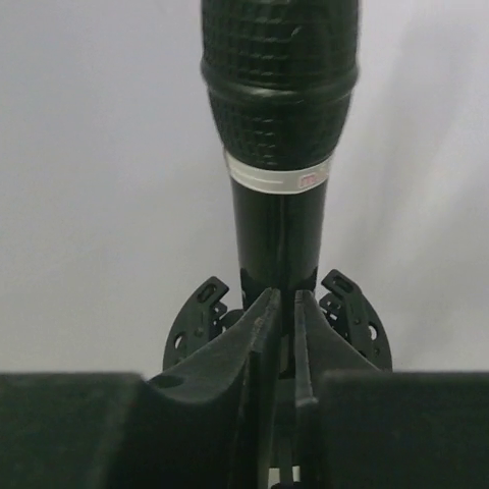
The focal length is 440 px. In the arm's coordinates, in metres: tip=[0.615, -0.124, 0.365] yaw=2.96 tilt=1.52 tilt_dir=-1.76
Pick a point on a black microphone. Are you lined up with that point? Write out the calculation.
Black microphone: pixel (278, 43)
Going straight down, the gripper lands at: (286, 298)
Offset right in the image: about -0.006 m
Offset up in the image: about 0.000 m
Image right, in the arm's axes = (cos(yaw), sin(yaw)) = (cos(2.96), sin(2.96)) = (-0.984, 0.181)
Image up, in the arm's axes = (-sin(yaw), cos(yaw)) = (-0.181, -0.984)
Move = offset right * image right + offset up * image up = -0.006 * (-0.984, 0.181) + 0.000 * (-0.181, -0.984) = (0.006, -0.001) m
Target = tip + move = (0.615, -0.124) + (0.006, -0.001) = (0.621, -0.125) m
Length of the move = sqrt(0.006^2 + (-0.001)^2) = 0.006 m
Lined up (within 0.02 m)? 0.006 < 0.02, so yes
